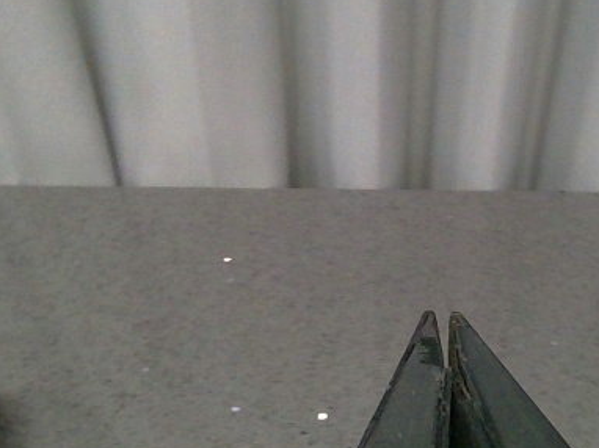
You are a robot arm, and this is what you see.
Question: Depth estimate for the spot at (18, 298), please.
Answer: 0.534 m.

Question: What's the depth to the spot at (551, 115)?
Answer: 0.627 m.

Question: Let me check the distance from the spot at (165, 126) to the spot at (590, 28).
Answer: 0.420 m.

